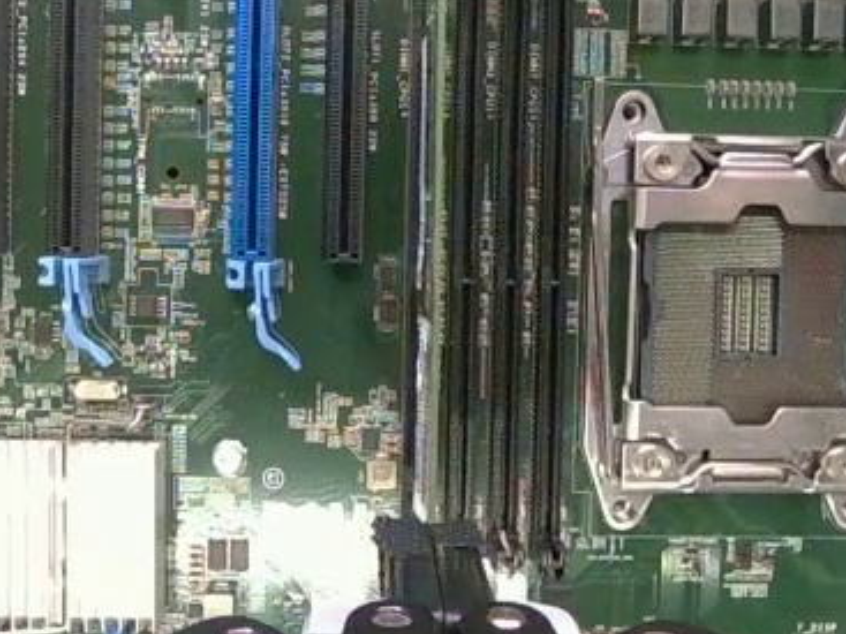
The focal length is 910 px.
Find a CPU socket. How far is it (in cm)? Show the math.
Location: (750, 370)
Opposite edges: (756, 139), (756, 492)
Size in the image = 492 - 139 = 353 px
Real size ≈ 8.3 cm
Depth = focal length * real size / size in the image = 910 * 8.3 / 353 = 21.4 cm
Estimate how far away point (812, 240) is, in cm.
21.3
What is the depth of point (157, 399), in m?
0.211
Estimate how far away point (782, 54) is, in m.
0.214
